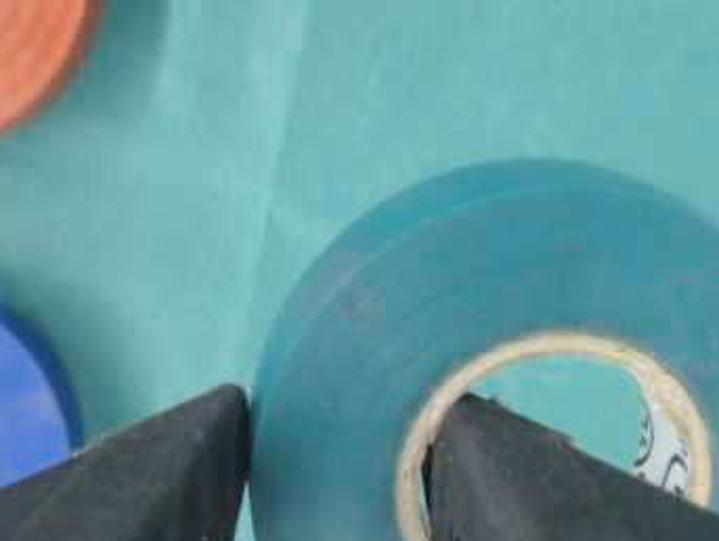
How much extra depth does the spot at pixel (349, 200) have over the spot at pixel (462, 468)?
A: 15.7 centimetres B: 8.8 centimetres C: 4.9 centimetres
A
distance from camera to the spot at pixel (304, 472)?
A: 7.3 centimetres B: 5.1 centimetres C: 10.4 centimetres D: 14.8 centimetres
D
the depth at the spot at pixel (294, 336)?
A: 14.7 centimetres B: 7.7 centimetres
A
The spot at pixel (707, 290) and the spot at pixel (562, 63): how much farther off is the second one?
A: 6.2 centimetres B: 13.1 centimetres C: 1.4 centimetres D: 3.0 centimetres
B
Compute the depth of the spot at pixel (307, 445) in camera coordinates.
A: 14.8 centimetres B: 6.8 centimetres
A
